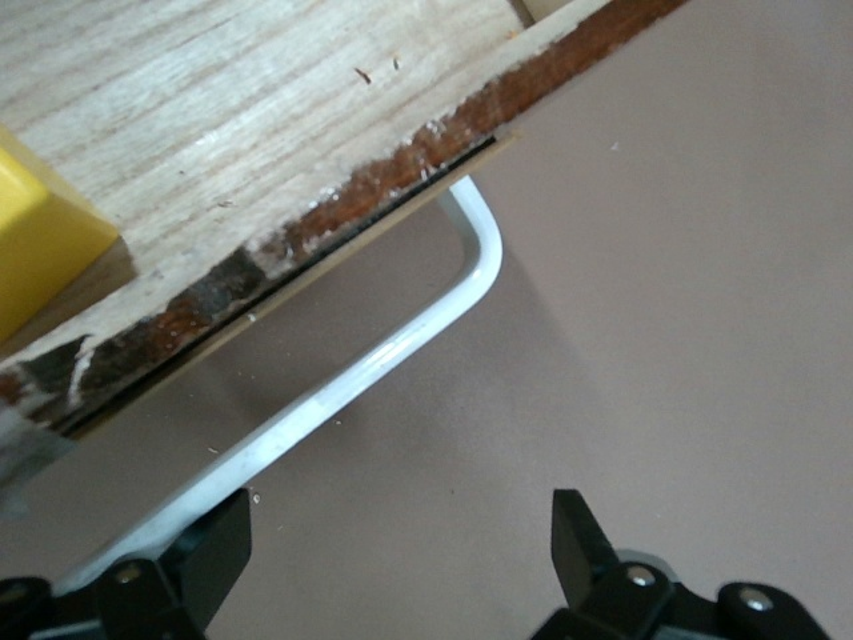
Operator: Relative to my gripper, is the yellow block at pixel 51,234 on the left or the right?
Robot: left
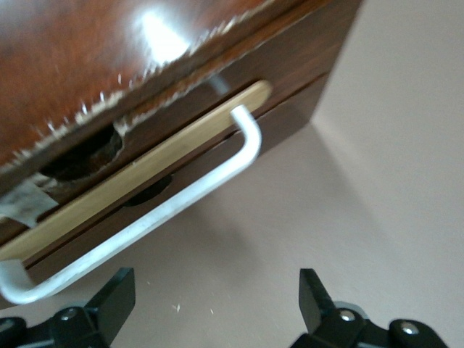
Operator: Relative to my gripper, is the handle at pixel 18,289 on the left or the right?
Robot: left
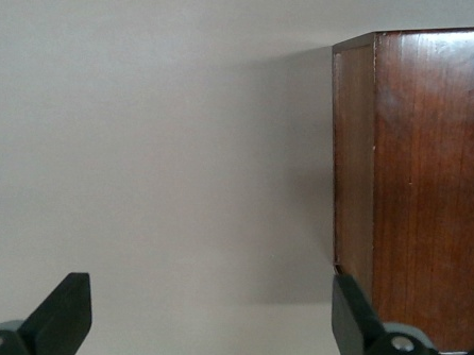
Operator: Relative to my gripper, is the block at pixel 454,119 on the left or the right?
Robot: right
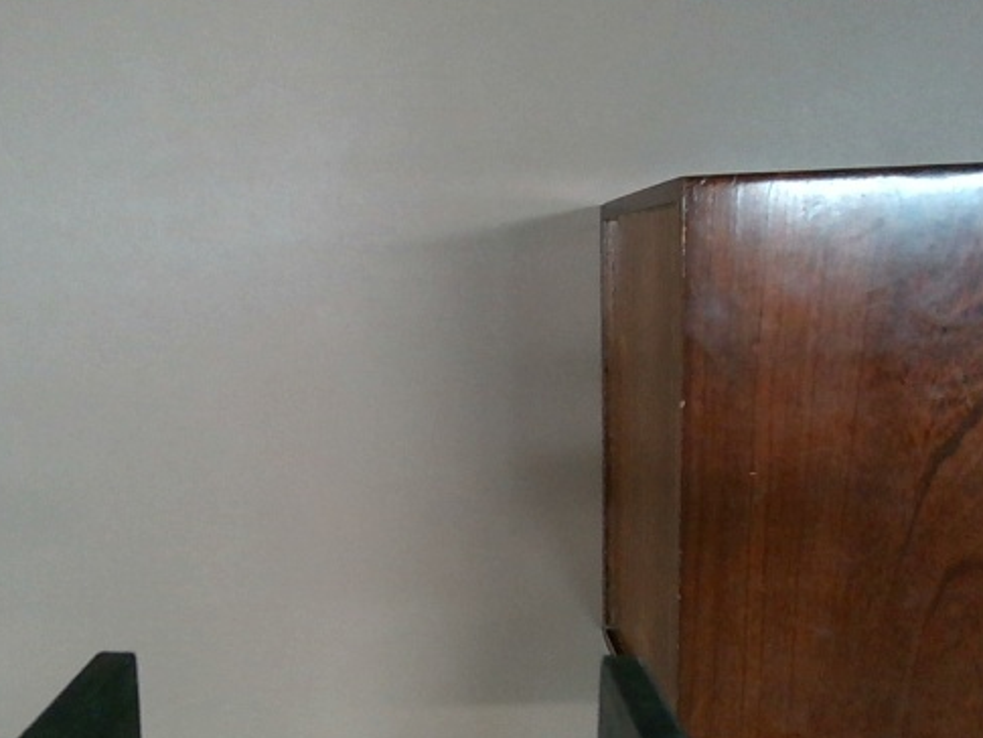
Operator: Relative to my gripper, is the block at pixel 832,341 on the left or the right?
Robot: right
